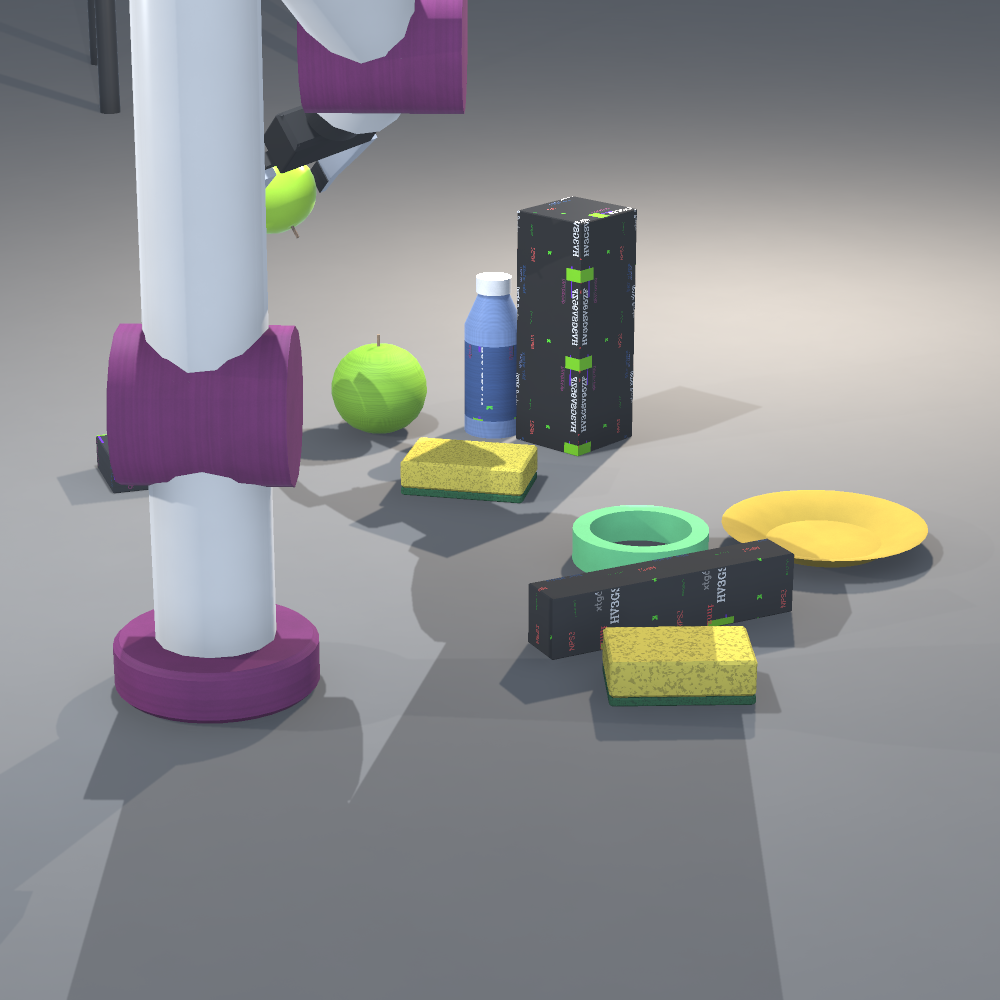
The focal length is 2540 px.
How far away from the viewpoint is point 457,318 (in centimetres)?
250.5

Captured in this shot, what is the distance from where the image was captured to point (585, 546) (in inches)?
72.99

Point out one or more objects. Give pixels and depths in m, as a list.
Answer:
- bottle (491, 359): 2.128 m
- box (575, 324): 2.072 m

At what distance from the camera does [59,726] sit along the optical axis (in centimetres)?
160.6

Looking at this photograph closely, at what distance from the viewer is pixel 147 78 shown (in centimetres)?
151.5

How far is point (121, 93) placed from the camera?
360.8 centimetres

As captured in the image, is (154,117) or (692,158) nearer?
(154,117)

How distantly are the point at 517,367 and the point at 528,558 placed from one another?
0.941ft

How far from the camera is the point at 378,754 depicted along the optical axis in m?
1.57

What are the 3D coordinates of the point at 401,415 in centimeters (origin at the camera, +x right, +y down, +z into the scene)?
(-8.3, -7.1, 213.4)

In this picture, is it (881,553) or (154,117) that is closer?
(154,117)

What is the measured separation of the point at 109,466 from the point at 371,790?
586mm

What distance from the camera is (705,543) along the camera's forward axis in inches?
73.32

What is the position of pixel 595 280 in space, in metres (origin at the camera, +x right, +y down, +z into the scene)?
(0.078, -0.179, 2.070)

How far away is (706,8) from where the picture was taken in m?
4.36

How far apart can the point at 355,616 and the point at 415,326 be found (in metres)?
0.74

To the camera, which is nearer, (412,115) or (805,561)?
(805,561)

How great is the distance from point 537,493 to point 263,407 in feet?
1.65
